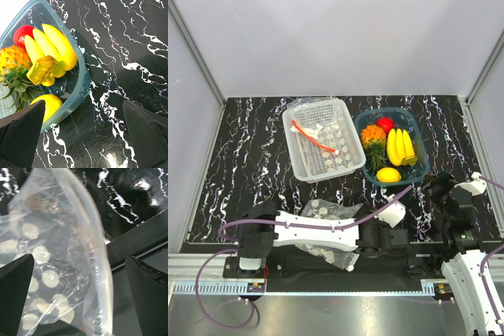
The camera is separated from the zip-top bag at (49,250) by 26.7 cm.
Compared with the fingertips, the zip-top bag at (49,250) sits off to the side by 4.7 cm left.
